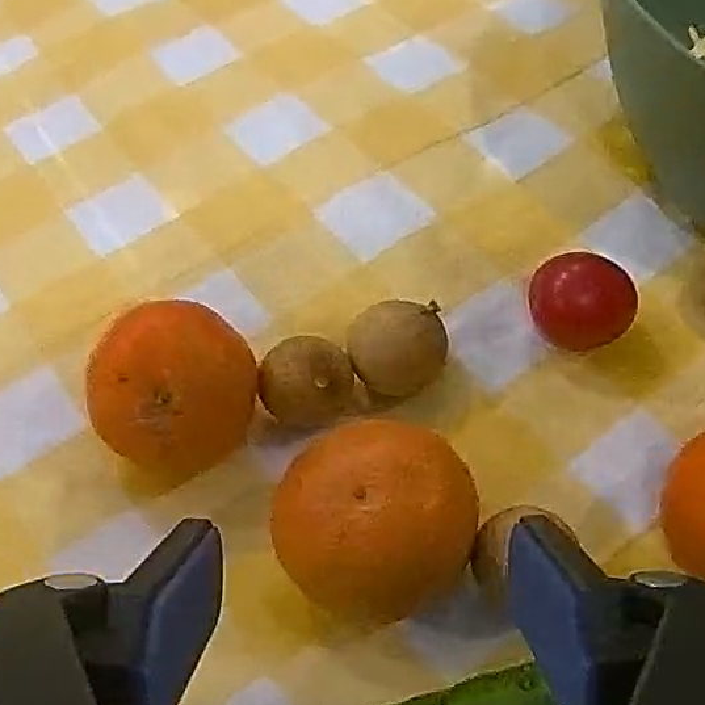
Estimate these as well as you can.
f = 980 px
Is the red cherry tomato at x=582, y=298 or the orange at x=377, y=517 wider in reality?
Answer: the orange
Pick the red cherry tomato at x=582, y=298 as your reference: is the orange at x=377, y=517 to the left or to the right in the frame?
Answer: left
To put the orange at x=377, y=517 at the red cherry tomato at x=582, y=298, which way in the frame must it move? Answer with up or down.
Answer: up
